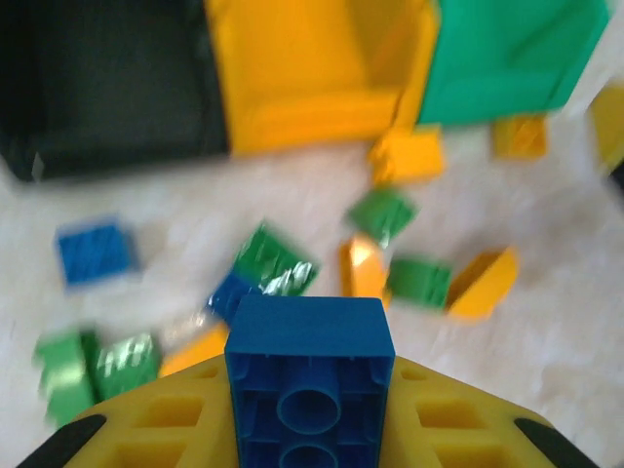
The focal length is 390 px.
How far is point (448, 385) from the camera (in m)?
0.075
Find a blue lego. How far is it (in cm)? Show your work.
Pixel: (310, 360)
Edges: (230, 381), (389, 381)
Apparent size = 389 - 230 = 159 px
Actual size ≈ 2.9 cm
Distance = focal length * actual size / apparent size = 390 * 2.9 / 159 = 7.1 cm
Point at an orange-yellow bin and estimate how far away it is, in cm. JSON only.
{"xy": [315, 70], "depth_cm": 27.6}
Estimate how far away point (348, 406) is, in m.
0.075
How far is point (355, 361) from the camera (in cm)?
7.2
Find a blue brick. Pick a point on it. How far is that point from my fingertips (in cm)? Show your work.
Where the fingertips would meet: pixel (308, 377), depth ≈ 9.4 cm
Blue brick: pixel (224, 301), depth ≈ 22.6 cm
Forward = object depth - fingertip depth = 22.6 - 9.4 = 13.2 cm
Right of the fingertips ≈ -4.8 cm
Down from the fingertips ≈ 0.4 cm
Distance = sqrt(forward^2 + right^2 + down^2) = sqrt(13.2^2 + (-4.8)^2 + 0.4^2) = 14.1 cm
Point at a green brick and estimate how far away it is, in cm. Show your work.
Pixel: (384, 212)
Edges: (364, 231), (401, 194)
Apparent size = sqrt((401 - 364)^2 + (231 - 194)^2) = 52 px
Actual size ≈ 3.4 cm
Distance = focal length * actual size / apparent size = 390 * 3.4 / 52 = 25.5 cm
